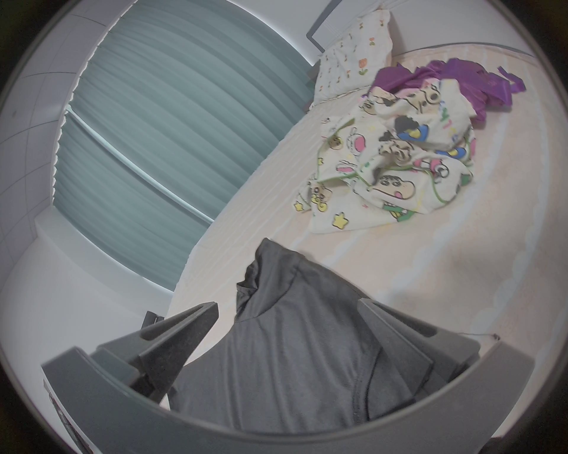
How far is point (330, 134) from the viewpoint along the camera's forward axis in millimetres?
258

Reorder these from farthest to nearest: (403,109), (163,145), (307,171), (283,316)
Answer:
(163,145)
(307,171)
(283,316)
(403,109)

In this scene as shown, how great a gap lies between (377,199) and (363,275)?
0.083m

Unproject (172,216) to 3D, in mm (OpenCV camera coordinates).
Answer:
(-1215, -114, 1443)

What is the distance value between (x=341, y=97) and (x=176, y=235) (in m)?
1.970

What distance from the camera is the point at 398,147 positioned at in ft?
0.423

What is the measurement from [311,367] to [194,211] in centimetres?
167.8

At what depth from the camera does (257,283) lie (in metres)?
0.264

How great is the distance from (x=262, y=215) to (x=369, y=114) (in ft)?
1.184

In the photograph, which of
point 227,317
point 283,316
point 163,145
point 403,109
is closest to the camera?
point 403,109

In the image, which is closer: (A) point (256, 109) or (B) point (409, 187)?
(B) point (409, 187)

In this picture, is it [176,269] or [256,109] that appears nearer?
[256,109]

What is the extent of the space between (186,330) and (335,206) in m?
0.200

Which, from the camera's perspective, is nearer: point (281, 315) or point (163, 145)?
point (281, 315)

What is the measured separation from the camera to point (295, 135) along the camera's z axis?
764 millimetres

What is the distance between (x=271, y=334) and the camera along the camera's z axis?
0.586 ft

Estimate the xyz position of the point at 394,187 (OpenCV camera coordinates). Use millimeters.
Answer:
(119, -42, 141)

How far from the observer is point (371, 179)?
15.8 centimetres

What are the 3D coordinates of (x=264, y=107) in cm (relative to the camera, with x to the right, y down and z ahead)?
(-16.8, -104.1, 113.0)

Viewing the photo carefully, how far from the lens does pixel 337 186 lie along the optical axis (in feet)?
0.704

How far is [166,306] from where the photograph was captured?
5.969ft

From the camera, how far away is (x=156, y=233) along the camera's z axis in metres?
1.502

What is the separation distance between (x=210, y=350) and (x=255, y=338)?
0.530 ft
